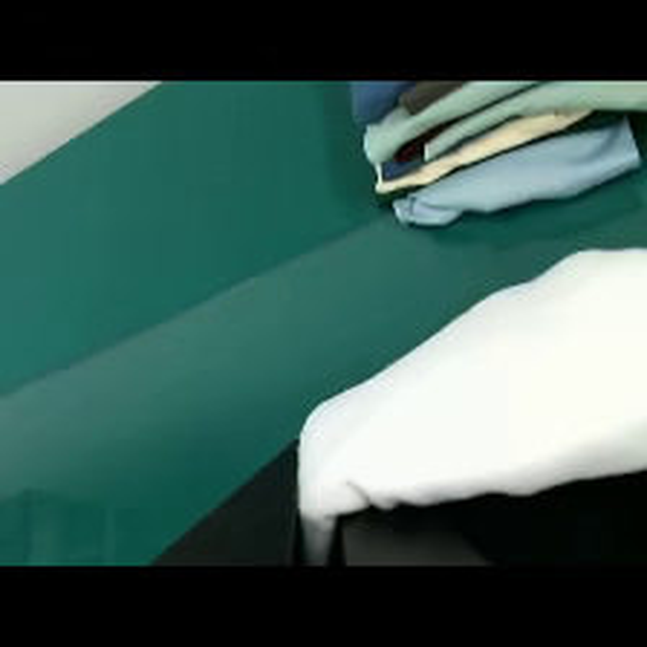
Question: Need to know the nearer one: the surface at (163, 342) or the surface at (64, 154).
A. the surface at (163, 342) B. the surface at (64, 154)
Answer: A

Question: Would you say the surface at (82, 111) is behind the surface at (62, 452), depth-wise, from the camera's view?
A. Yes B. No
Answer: A

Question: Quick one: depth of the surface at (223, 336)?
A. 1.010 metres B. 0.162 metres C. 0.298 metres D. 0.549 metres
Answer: D

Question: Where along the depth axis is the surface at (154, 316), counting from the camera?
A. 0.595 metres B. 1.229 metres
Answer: A

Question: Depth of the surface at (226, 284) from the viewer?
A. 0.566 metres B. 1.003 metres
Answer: A

